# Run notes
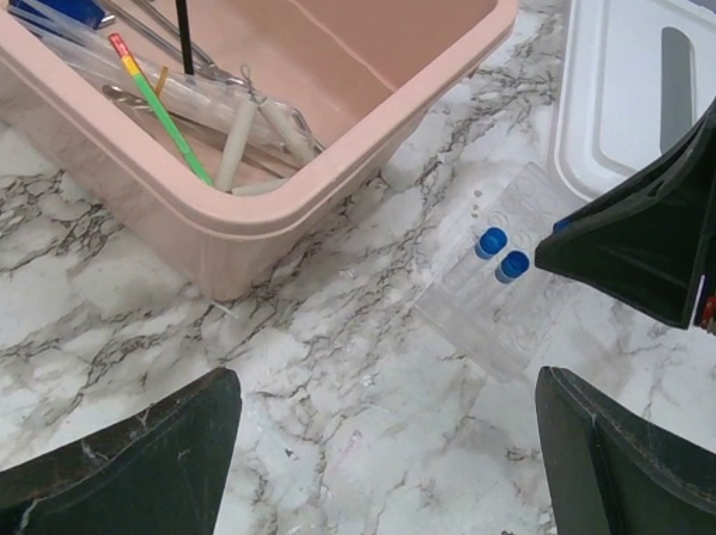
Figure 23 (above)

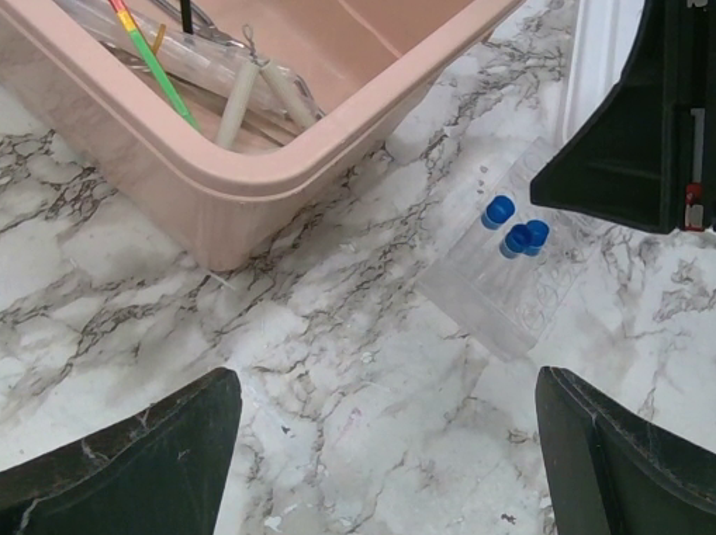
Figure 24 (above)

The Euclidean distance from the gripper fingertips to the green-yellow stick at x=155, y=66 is 25.1 centimetres.
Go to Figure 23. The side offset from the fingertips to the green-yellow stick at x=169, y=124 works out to 12.8 centimetres to the left.
